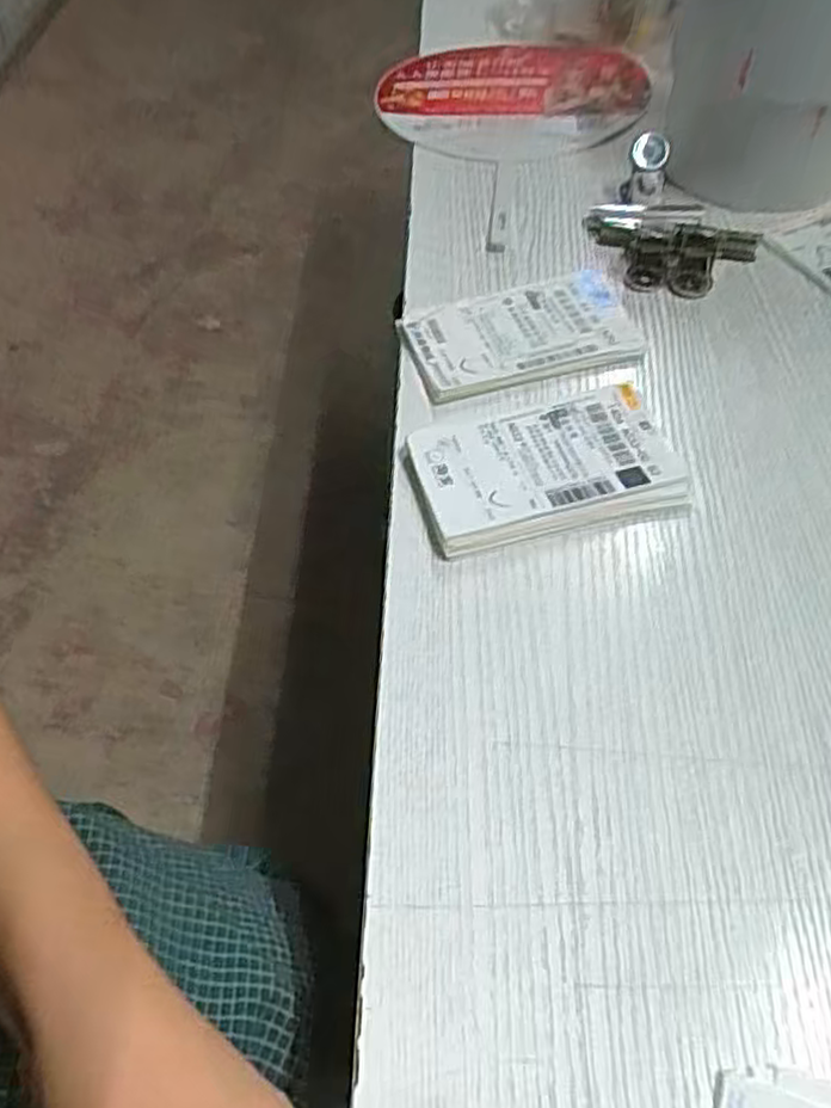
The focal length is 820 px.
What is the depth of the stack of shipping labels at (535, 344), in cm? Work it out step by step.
Edge pixels: (415, 363), (628, 311)
Real span ≈ 13.5 cm
Span in pixels = sqrt((628 - 415)^2 + (363 - 311)^2) = 219 px
Distance = focal length * real span / span in pixels = 820 * 13.5 / 219 = 50.5 cm
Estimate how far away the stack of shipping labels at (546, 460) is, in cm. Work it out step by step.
Edge pixels: (420, 497), (668, 440)
Real span ≈ 13.6 cm
Span in pixels = sqrt((668 - 420)^2 + (497 - 440)^2) = 254 px
Distance = focal length * real span / span in pixels = 820 * 13.6 / 254 = 43.9 cm
